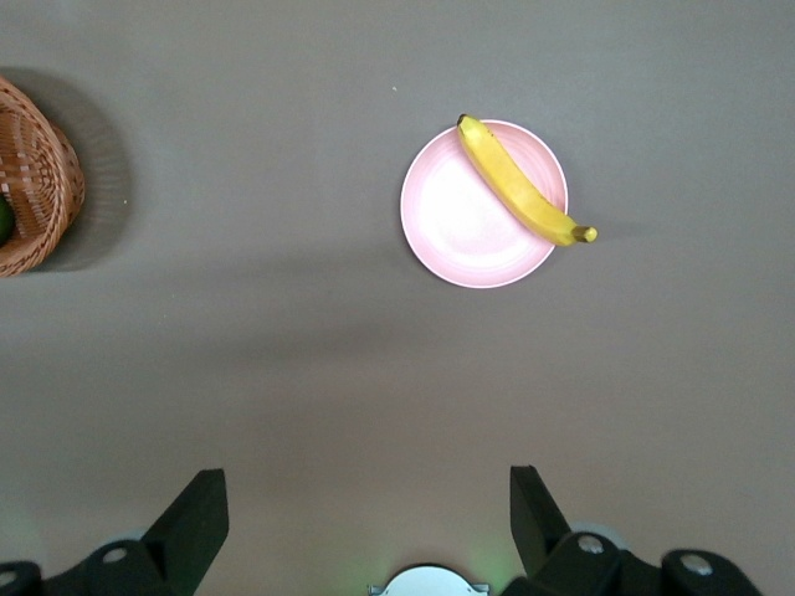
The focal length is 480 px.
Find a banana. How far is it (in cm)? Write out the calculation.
Location: (498, 168)
Edges: (458, 131), (575, 241)
Apparent size = √((575 − 458)² + (241 − 131)²) = 161 px
Physical size ≈ 18.0 cm
Depth = focal length × physical size / apparent size = 480 × 18.0 / 161 = 53.7 cm
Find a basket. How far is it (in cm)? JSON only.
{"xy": [42, 183], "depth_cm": 58.8}
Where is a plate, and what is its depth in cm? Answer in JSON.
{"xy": [465, 235], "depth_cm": 59.5}
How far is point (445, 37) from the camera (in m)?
0.550
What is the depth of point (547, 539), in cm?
11.3
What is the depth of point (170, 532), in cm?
11.4
